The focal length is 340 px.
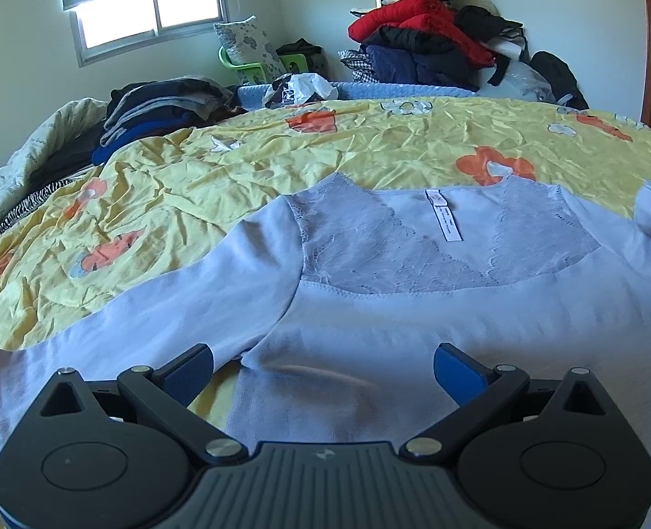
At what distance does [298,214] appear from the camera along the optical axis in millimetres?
284

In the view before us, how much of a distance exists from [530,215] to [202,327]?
0.271 m

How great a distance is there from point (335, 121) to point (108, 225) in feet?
1.288

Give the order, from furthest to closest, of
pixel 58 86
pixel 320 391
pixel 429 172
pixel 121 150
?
pixel 58 86, pixel 121 150, pixel 429 172, pixel 320 391

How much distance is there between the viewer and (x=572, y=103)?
4.255ft

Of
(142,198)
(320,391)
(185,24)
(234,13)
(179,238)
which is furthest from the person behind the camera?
(234,13)

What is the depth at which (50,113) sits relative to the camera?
49.83 inches

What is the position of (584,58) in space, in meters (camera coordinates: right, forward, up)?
(1.471, 1.246, 1.171)

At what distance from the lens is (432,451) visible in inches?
2.25

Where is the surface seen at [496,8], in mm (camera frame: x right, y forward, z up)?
(1005, 1389, 1501)

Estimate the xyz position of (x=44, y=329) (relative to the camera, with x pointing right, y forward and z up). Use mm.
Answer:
(-243, 218, -57)

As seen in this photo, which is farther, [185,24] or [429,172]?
[185,24]

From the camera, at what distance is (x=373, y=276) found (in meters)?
0.224

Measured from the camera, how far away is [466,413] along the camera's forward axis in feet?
0.229

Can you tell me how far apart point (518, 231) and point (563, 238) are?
4.1cm

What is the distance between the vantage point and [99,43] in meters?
1.349

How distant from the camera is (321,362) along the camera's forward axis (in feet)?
0.566

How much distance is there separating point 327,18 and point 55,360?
2686 millimetres

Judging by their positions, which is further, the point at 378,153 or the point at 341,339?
the point at 378,153

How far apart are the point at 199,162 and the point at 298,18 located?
2.554 metres

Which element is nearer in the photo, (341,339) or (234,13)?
(341,339)

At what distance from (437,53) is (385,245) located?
55.66 inches

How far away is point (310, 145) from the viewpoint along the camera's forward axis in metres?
0.447
